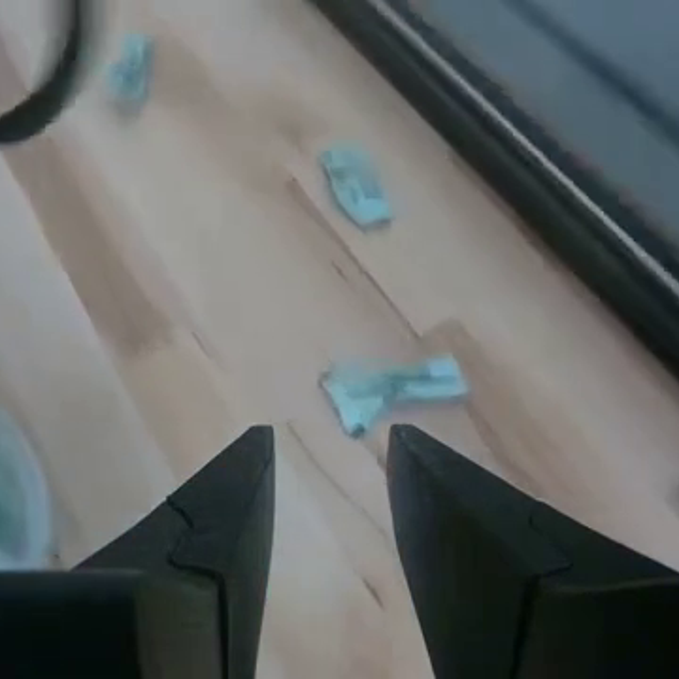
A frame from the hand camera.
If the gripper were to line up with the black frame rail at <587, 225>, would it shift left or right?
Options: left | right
right
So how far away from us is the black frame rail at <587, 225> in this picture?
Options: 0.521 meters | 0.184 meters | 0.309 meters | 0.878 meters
0.309 meters
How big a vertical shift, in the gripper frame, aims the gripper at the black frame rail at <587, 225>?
up: 0.003 meters
